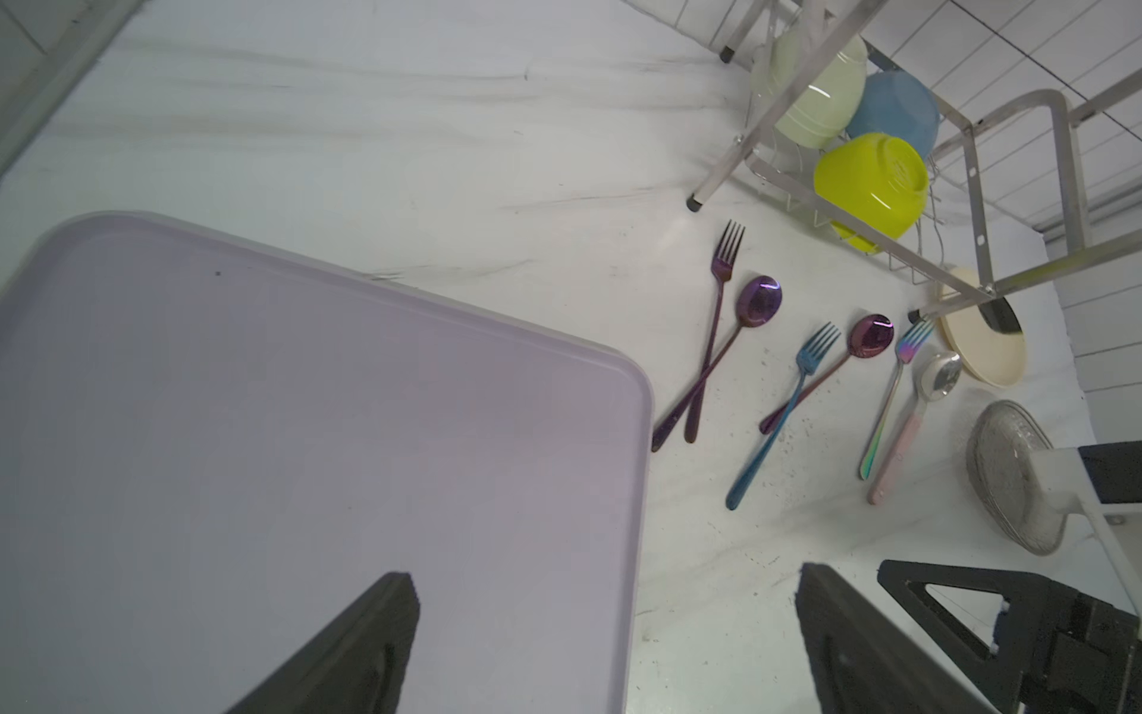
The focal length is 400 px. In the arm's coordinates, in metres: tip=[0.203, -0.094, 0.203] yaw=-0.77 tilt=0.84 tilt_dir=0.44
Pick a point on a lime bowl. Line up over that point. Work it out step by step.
Lime bowl: pixel (871, 185)
Where the gripper would land: (474, 520)
Error right in the image ≈ 0.324 m
Error up in the image ≈ 0.267 m
Image right, in the arm's axes = (cos(yaw), sin(yaw)) = (cos(-0.77), sin(-0.77)) = (0.718, -0.696)
Image up, in the arm's axes = (-sin(yaw), cos(yaw)) = (0.696, 0.718)
Move = error right * image right + error up * image up = 0.324 * (0.718, -0.696) + 0.267 * (0.696, 0.718) = (0.418, -0.034) m
Target = tip + move = (0.203, -0.094) + (0.418, -0.034) = (0.621, -0.128) m
Length of the move = sqrt(0.418^2 + (-0.034)^2) = 0.419 m
Lined up before moving (within 0.02 m)? 0.419 >= 0.02, so no
